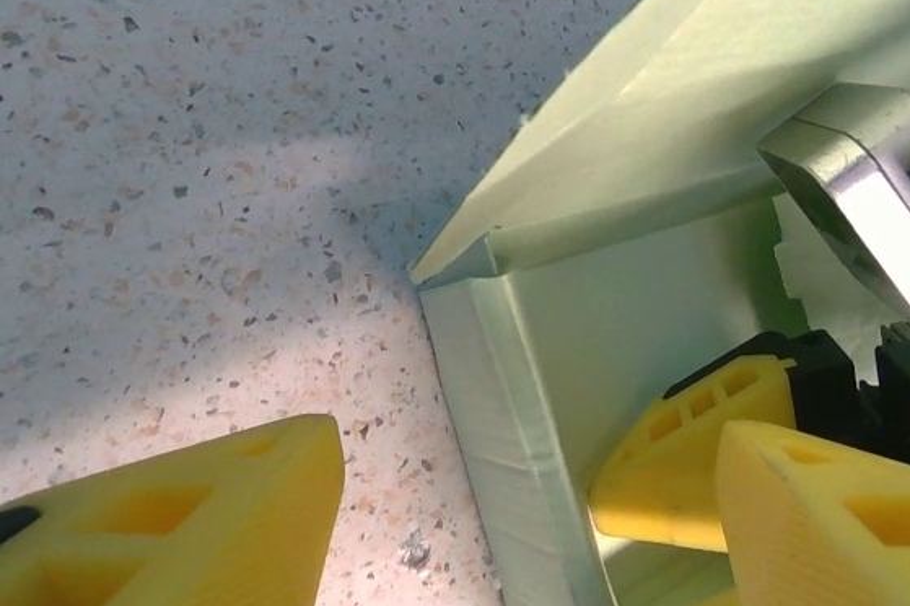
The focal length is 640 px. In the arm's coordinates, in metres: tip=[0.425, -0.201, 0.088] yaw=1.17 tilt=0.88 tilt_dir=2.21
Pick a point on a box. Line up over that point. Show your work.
Box: at (606, 263)
Where the gripper would land: (373, 421)
Gap right in the image ~ 0.071 m
Gap up in the image ~ 0.046 m
Image right, in the arm's axes = (cos(yaw), sin(yaw)) = (cos(1.17), sin(1.17)) = (0.390, 0.921)
Image up, in the arm's axes = (-sin(yaw), cos(yaw)) = (-0.921, 0.390)
Move = gap right * image right + gap up * image up = 0.071 * (0.390, 0.921) + 0.046 * (-0.921, 0.390) = (-0.015, 0.083) m
New position = tip + move = (0.425, -0.201) + (-0.015, 0.083) = (0.410, -0.118) m
Distance to move = sqrt((-0.015)**2 + 0.083**2) = 0.084 m
Already lined up (within 0.02 m)? 0.084 >= 0.02, so no
